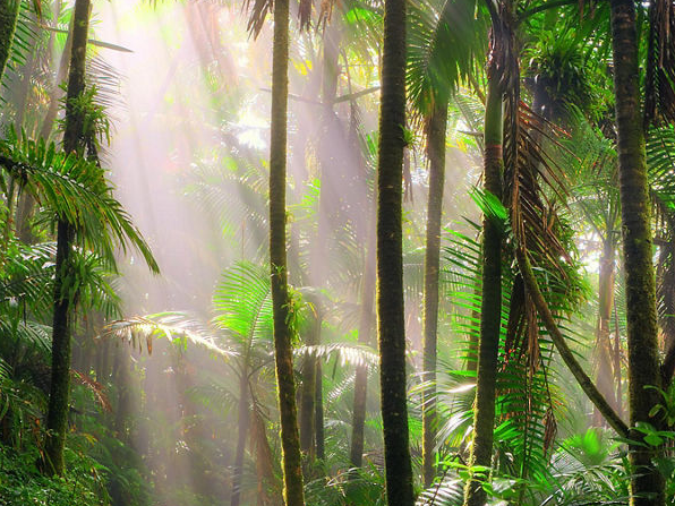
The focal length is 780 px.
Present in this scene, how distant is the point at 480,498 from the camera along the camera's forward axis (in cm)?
512

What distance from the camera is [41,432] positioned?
26.9 feet

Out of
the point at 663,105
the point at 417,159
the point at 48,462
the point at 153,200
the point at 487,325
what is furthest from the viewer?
the point at 153,200

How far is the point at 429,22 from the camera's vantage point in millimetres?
8751

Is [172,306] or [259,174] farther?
[172,306]

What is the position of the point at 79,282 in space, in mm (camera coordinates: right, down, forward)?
(-2365, 278, 7295)

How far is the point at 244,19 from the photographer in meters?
20.6

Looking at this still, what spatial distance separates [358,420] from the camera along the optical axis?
15115 mm

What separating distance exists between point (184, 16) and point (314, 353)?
1206cm

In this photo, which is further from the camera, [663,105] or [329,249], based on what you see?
[329,249]

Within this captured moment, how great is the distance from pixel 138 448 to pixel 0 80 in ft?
58.8

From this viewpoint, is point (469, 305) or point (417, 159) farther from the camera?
point (417, 159)

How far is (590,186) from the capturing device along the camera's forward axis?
13.4 m

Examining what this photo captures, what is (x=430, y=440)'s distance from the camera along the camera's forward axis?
32.0 ft

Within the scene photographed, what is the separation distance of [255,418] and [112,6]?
38.1ft

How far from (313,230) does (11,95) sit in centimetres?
770

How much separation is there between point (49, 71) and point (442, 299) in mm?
11190

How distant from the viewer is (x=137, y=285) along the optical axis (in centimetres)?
2667

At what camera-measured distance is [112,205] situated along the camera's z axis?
6012 mm

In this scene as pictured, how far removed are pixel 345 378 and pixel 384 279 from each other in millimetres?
18519

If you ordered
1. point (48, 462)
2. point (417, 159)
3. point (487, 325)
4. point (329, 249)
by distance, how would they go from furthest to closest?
point (329, 249) → point (417, 159) → point (48, 462) → point (487, 325)

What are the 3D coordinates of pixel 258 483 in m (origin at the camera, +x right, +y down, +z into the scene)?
(-2.08, 6.17, 20.75)

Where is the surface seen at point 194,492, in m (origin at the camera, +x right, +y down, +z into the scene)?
(-4.49, 7.58, 24.59)
